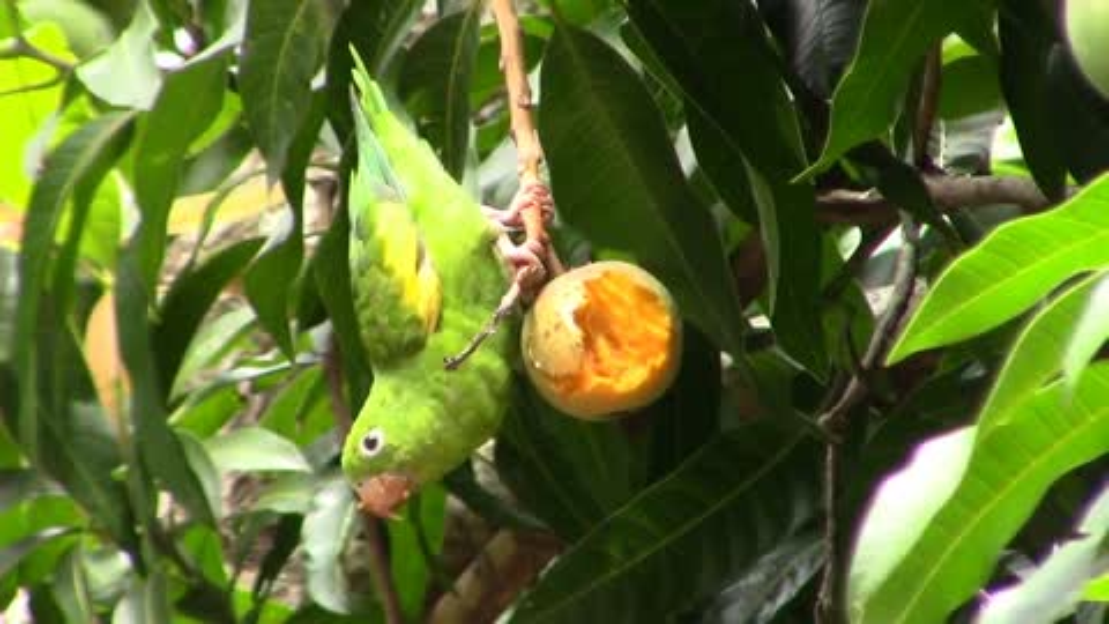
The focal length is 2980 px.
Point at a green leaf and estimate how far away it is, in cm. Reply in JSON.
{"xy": [40, 243], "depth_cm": 145.7}
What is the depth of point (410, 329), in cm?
120.8
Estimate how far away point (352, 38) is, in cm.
139.1
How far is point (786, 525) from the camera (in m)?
1.385
